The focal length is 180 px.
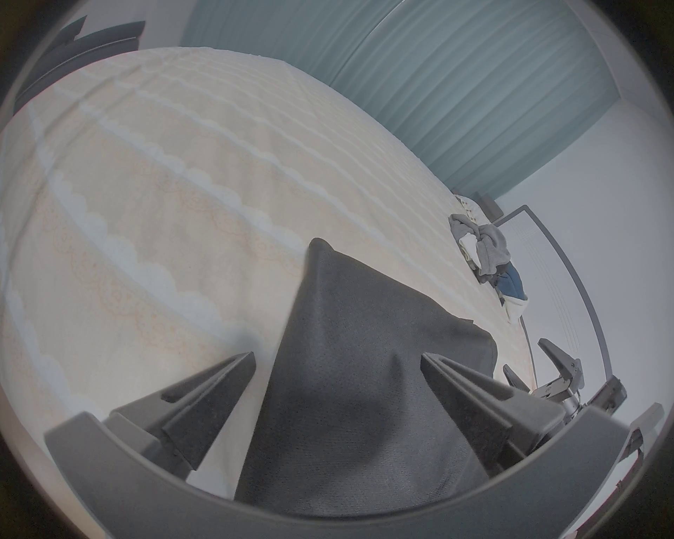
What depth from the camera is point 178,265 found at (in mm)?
81

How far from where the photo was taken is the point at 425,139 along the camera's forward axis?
113.0 cm

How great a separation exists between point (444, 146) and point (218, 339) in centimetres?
172.0

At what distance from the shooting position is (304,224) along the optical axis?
0.149 meters

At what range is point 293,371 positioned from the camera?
0.286 ft

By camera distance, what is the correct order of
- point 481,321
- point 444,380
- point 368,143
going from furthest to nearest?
point 368,143 → point 481,321 → point 444,380

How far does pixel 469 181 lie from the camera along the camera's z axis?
4.271 feet

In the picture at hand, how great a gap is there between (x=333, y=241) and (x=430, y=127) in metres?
1.545

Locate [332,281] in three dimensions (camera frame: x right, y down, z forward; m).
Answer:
(-0.002, 0.008, 0.129)

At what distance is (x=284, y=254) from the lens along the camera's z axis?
0.124m

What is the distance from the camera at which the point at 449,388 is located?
0.207 feet

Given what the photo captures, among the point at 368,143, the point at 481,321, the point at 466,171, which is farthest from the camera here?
the point at 466,171

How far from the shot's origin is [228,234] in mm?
106

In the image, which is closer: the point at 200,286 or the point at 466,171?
the point at 200,286

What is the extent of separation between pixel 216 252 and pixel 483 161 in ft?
6.153

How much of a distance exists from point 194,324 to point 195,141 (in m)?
0.162

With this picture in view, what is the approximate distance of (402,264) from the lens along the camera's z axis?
210mm

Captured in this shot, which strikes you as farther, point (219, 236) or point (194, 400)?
point (219, 236)

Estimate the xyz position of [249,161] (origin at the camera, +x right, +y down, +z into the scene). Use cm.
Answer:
(-8.1, -10.3, 14.7)

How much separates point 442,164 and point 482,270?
1.328 meters

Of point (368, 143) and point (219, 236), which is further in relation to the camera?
point (368, 143)

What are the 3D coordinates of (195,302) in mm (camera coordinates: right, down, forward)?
(-72, 17, 79)

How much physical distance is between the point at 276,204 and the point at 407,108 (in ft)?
4.936
